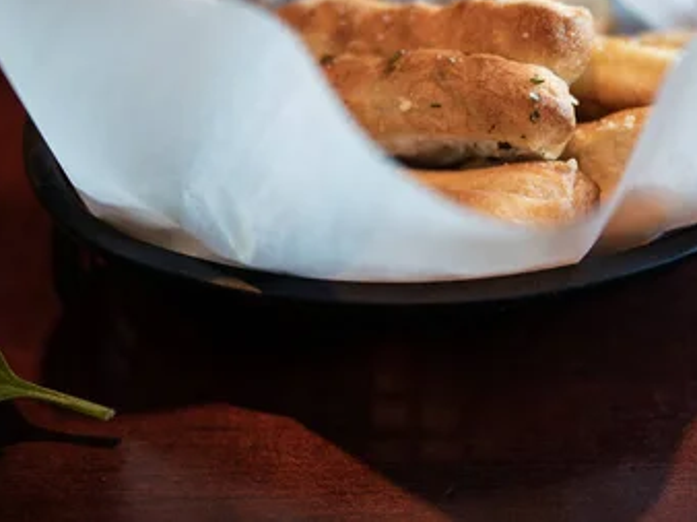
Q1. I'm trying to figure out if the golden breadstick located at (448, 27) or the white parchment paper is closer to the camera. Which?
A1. The white parchment paper.

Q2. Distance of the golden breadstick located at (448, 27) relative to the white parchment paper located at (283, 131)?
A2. 3.8 inches.

